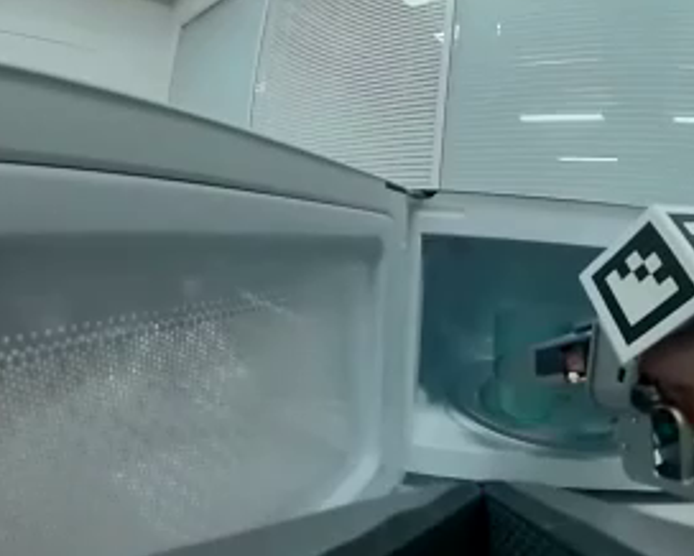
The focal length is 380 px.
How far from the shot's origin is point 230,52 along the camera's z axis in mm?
2007

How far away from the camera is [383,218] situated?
24.1cm

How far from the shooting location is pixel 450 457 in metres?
0.29

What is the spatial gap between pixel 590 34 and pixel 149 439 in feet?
4.09

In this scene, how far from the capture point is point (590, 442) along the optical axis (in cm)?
27.0

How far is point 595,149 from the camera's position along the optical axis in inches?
33.40

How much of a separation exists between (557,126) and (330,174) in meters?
0.99

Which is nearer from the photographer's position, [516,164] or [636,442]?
[636,442]

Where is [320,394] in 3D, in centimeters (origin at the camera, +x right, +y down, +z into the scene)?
(-1.7, 6.5, 21.7)

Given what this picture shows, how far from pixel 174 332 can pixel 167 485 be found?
5.4 centimetres

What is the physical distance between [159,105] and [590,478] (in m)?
0.35

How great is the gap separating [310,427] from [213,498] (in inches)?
2.79

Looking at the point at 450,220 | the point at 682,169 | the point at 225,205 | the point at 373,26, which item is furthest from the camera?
the point at 373,26

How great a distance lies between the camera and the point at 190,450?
0.14 m

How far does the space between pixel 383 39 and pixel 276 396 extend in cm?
147.5

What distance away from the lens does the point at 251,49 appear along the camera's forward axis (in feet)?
6.15

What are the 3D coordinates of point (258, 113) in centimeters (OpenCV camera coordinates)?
(-43.7, -76.4, 182.1)

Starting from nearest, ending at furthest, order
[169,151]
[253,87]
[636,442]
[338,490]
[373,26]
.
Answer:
1. [169,151]
2. [636,442]
3. [338,490]
4. [373,26]
5. [253,87]

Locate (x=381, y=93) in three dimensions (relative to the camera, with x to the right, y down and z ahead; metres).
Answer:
(0.096, -0.663, 1.331)

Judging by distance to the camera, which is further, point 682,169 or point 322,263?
point 682,169

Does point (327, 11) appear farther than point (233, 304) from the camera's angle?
Yes

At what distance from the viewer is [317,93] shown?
1.55 m

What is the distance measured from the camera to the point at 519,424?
0.31 metres
